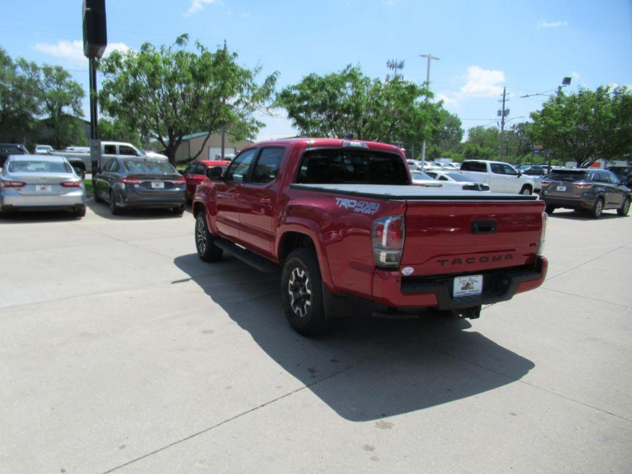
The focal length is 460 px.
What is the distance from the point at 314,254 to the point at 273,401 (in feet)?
4.76

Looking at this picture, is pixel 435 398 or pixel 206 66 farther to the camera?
pixel 206 66

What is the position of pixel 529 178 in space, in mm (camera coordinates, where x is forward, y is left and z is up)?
(23094, -10613, 2912)

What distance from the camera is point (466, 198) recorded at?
3740mm

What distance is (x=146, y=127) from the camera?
16.2m

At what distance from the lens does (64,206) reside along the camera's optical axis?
10562 mm

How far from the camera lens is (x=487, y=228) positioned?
12.3 feet

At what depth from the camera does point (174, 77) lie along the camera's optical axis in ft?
49.6

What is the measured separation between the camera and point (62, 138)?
5444 centimetres

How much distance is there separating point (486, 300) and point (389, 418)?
1.34m

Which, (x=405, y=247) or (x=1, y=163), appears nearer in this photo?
(x=405, y=247)

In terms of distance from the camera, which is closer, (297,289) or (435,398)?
(435,398)

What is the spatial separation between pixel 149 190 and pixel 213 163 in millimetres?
3513

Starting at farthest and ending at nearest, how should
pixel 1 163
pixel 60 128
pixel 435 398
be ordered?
pixel 60 128
pixel 1 163
pixel 435 398

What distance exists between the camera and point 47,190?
10.3 metres

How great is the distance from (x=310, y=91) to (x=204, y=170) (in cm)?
624

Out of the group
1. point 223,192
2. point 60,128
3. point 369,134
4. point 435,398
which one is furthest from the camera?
point 60,128

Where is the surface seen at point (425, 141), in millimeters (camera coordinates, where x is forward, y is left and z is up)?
(22250, -5265, 4593)

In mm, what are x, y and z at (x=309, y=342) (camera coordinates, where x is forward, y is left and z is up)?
(4305, 59, -982)

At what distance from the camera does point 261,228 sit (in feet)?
17.4

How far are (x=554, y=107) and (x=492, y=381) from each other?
28556 mm

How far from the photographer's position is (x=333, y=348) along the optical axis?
4215 mm

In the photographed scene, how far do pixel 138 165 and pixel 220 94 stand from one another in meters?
5.02
